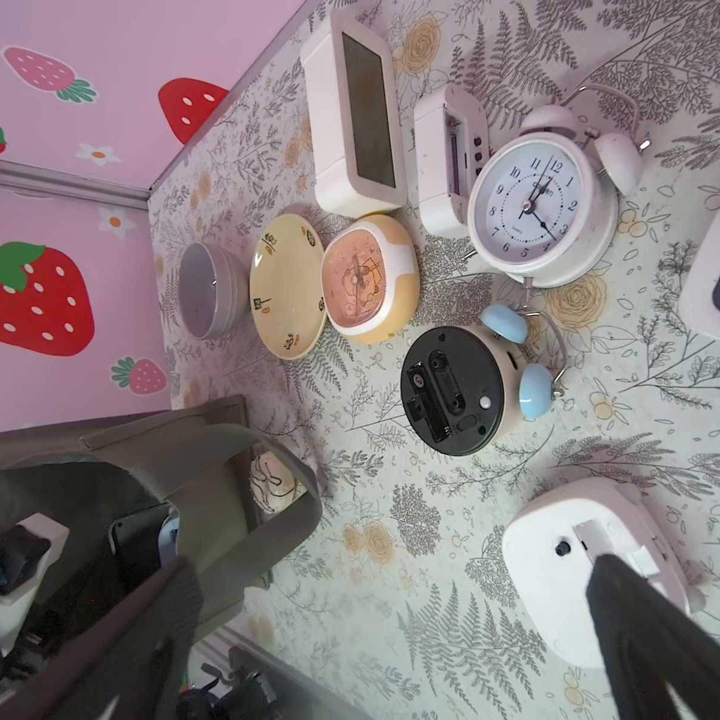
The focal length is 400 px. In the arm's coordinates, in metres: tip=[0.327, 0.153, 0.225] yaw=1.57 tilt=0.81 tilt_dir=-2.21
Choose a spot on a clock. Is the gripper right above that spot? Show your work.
Clock: at (543, 198)
Spot straight below the gripper: (615, 434)
Error right in the picture ≈ -0.030 m
Error up in the picture ≈ 0.134 m
Picture right, in the arm's axes = (cos(yaw), sin(yaw)) = (cos(1.57), sin(1.57)) = (0.001, 1.000)
Picture up, in the arm's axes = (-sin(yaw), cos(yaw)) = (-1.000, 0.001)
Move = error right × picture right + error up × picture up = -0.030 × (0.001, 1.000) + 0.134 × (-1.000, 0.001) = (-0.134, -0.030) m
New position = tip + move = (0.327, 0.153) + (-0.134, -0.030) = (0.193, 0.123) m
Distance to move = √((-0.134)² + (-0.030)²) = 0.137 m
Lined up (within 0.02 m)? 0.137 ≥ 0.02, so no
